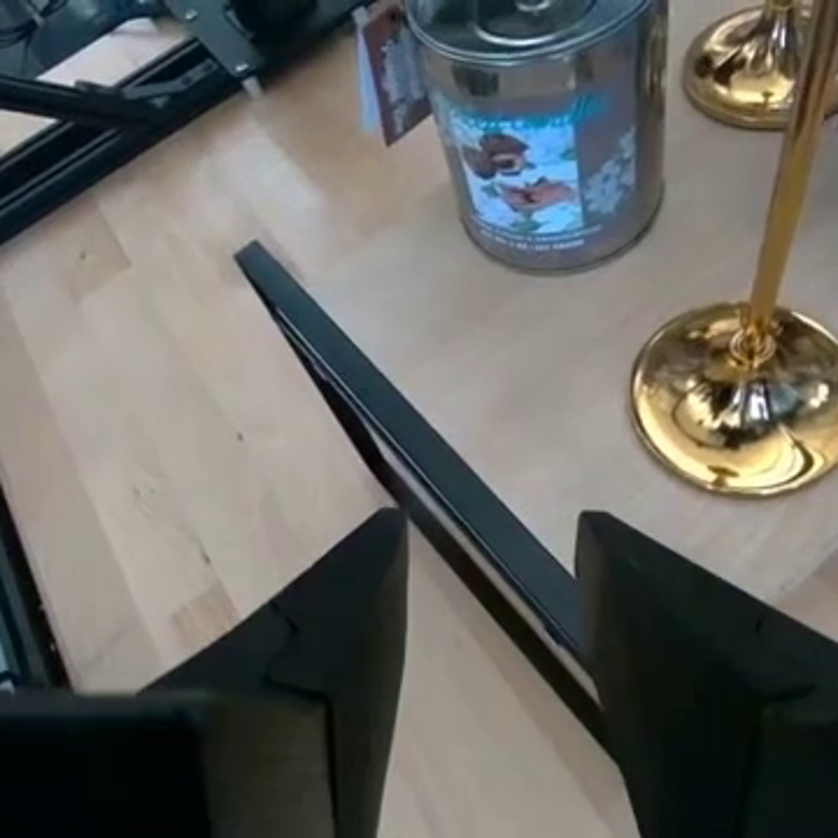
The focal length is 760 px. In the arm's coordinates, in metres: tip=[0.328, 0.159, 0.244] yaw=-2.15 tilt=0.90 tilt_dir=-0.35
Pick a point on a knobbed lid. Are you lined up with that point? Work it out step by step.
Knobbed lid: at (492, 36)
Where the gripper would land if lowered straight down: (615, 738)
Error right in the picture ~ -0.001 m
Error up in the picture ~ 0.148 m
Picture right, in the arm's axes = (cos(yaw), sin(yaw)) = (cos(-2.15), sin(-2.15)) = (-0.547, -0.837)
Picture up, in the arm's axes = (-sin(yaw), cos(yaw)) = (0.837, -0.547)
Move = error right * picture right + error up * picture up = -0.001 * (-0.547, -0.837) + 0.148 * (0.837, -0.547) = (0.124, -0.080) m
Target = tip + move = (0.328, 0.159) + (0.124, -0.080) = (0.452, 0.079) m
Length of the move = sqrt(0.124**2 + (-0.080)**2) = 0.148 m
Lined up (within 0.02 m)? 0.148 >= 0.02, so no
